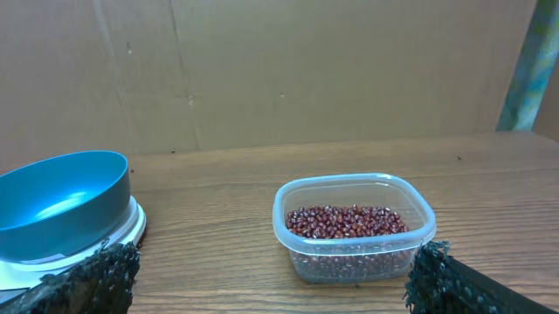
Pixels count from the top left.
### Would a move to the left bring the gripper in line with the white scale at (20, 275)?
Yes

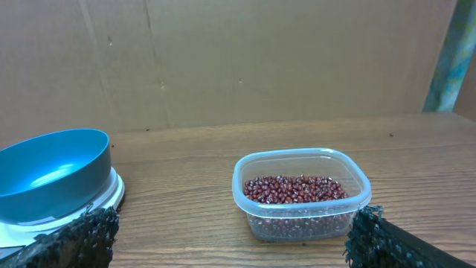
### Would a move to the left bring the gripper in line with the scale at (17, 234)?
Yes

